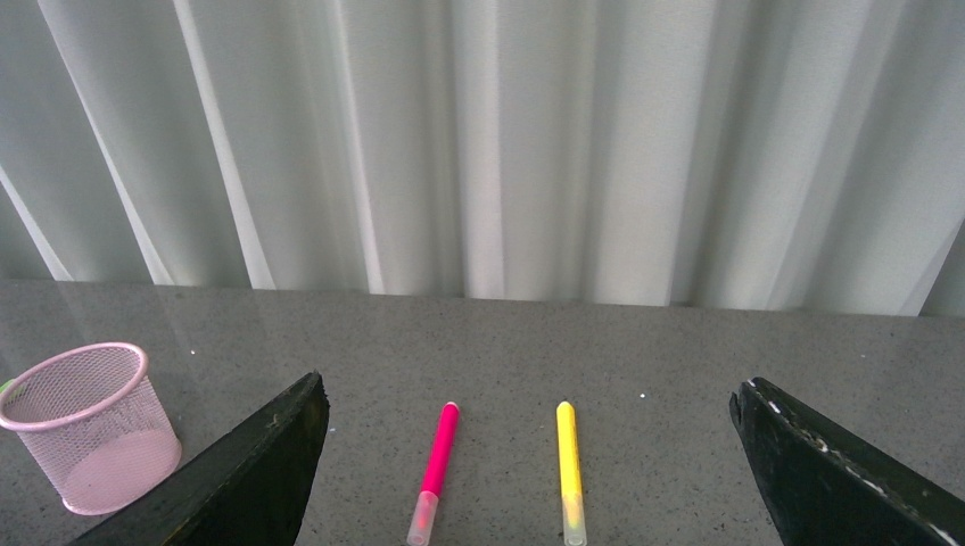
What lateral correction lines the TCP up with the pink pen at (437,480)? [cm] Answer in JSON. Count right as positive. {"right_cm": -4.8}
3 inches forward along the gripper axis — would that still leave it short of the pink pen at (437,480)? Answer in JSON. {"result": true}
